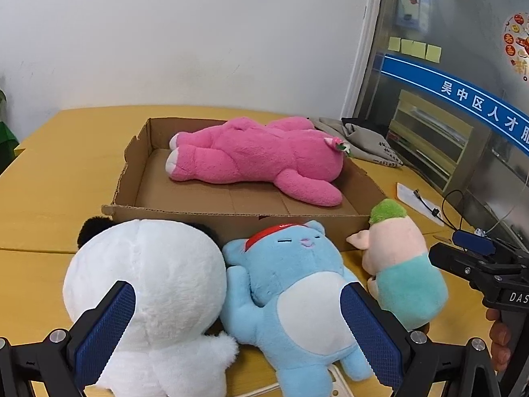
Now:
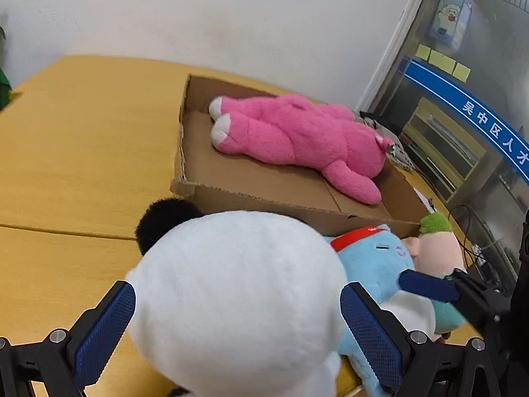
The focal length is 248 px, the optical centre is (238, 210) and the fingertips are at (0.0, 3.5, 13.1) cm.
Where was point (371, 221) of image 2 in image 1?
[296, 219]
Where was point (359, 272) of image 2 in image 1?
[258, 264]
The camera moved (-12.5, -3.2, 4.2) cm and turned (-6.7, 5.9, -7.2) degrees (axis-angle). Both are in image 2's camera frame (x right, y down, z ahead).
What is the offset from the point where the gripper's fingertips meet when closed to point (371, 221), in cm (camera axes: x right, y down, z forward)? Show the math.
Match in image 1: (296, 219)
Lens distortion: too large to triangulate
Estimated depth ~ 27.3 cm
Right of the camera ~ 16.4 cm
Down from the camera ~ 1.4 cm
From the fingertips = (right, down, depth) - fingertips = (16.4, 1.4, 27.3) - (0.0, 3.5, 13.1) = (16.4, -2.1, 14.2) cm
Would closing now pinch that exact spot? no
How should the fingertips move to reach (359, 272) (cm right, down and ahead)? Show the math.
Match in image 1: (258, 264)
Lens distortion: too large to triangulate
Estimated depth ~ 20.9 cm
Right of the camera ~ 11.4 cm
Down from the camera ~ 5.8 cm
From the fingertips = (right, down, depth) - fingertips = (11.4, 5.8, 20.9) - (0.0, 3.5, 13.1) = (11.4, 2.3, 7.8) cm
Would closing now pinch that exact spot? no
